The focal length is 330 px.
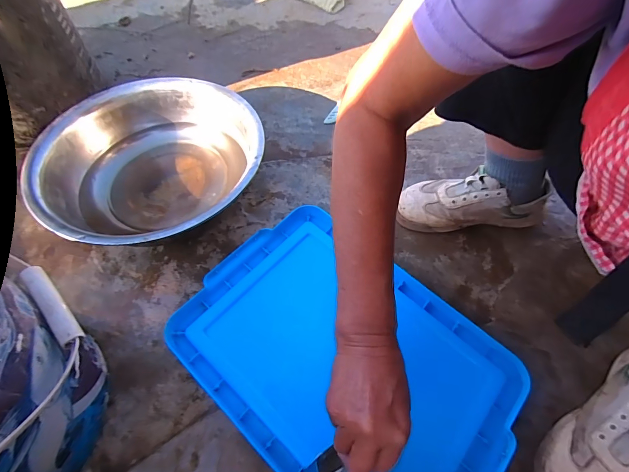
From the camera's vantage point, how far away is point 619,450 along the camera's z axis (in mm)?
356

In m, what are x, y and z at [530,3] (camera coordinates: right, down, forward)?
(0.115, -0.124, 0.175)

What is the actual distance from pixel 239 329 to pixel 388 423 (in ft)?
0.843

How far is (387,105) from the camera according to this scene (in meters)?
0.271

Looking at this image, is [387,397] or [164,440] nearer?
[387,397]

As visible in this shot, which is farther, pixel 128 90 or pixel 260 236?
pixel 128 90

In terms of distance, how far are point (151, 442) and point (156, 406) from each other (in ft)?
0.126

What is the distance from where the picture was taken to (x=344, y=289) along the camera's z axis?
1.016ft

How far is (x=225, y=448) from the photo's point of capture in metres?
0.395

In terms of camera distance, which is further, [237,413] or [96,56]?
[96,56]

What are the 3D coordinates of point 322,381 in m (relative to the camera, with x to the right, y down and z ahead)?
(0.010, 0.195, 0.441)

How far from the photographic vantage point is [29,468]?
29.3 centimetres

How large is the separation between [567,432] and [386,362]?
11.02 inches

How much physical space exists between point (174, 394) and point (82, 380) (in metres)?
0.105

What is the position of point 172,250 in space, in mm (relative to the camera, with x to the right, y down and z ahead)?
(-228, 23, 528)

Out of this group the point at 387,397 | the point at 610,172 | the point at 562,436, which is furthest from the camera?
the point at 562,436

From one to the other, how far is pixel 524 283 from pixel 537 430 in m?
0.202

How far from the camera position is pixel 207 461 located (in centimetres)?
38.7

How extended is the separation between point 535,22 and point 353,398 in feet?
0.941

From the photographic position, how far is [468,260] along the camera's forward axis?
1.748 ft

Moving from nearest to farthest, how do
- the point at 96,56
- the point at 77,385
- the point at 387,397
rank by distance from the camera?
the point at 387,397 < the point at 77,385 < the point at 96,56

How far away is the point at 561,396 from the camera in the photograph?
430 mm

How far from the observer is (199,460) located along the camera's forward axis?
1.270ft
